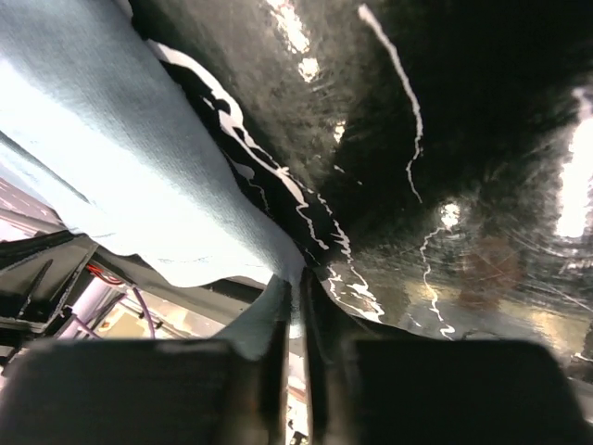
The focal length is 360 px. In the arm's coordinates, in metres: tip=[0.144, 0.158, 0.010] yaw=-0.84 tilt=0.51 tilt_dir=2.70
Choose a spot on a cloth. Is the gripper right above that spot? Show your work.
Cloth: pixel (104, 138)
Where the gripper would land: (300, 265)
Error right in the picture ≈ -0.048 m
Error up in the picture ≈ 0.069 m
Picture right, in the arm's axes = (cos(yaw), sin(yaw)) = (cos(-0.84), sin(-0.84)) = (0.667, -0.745)
Picture up, in the arm's axes = (-sin(yaw), cos(yaw)) = (0.745, 0.667)
Move = error right * picture right + error up * picture up = -0.048 * (0.667, -0.745) + 0.069 * (0.745, 0.667) = (0.019, 0.082) m
New position = tip + move = (0.144, 0.158) + (0.019, 0.082) = (0.163, 0.240) m
Distance to move = sqrt(0.019^2 + 0.082^2) = 0.084 m
Lined up (within 0.02 m)? 0.084 >= 0.02, so no
